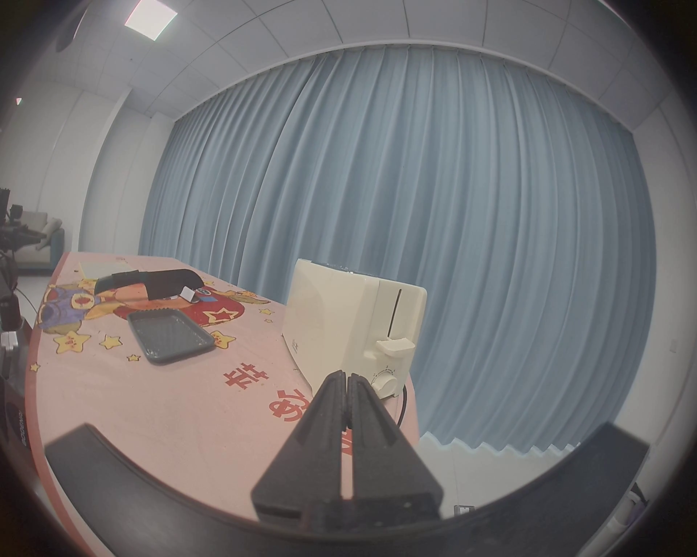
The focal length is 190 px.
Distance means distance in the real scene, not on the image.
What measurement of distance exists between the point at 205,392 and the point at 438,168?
118.0 centimetres

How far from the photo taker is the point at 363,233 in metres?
0.96

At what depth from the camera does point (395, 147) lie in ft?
3.03

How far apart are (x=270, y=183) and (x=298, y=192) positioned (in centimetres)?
22.6

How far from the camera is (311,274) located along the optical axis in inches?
9.99

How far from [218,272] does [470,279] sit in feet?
5.60

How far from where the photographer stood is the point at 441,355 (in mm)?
877

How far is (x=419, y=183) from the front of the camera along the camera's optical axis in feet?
2.82

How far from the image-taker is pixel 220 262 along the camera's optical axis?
1290mm

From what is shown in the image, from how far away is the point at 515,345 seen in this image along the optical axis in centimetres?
72.3

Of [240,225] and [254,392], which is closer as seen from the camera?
[254,392]

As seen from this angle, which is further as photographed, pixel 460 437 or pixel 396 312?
pixel 460 437

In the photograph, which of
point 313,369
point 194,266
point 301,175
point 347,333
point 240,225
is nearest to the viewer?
point 347,333

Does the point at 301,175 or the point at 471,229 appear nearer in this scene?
the point at 471,229

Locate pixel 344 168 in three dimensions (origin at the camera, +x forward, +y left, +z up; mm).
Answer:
(997, 21, 642)

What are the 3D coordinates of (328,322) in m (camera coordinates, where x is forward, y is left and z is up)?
(0.199, 0.021, -0.047)

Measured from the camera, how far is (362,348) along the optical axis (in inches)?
7.26

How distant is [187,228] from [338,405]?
227.6cm

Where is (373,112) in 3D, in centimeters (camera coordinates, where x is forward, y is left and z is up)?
(96.3, -15.8, 107.3)

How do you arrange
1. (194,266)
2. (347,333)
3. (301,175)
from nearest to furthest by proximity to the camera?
(347,333) < (301,175) < (194,266)

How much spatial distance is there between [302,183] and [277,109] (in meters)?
0.86

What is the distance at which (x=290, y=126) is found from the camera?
1118mm

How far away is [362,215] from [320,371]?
2.957ft
